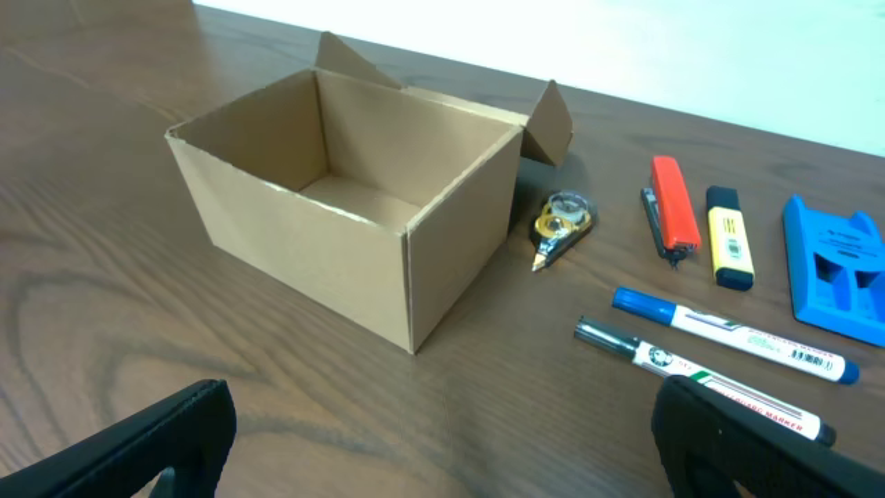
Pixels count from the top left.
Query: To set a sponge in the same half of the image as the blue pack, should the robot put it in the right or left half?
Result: right
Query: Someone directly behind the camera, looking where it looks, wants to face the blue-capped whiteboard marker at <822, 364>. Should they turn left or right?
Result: right
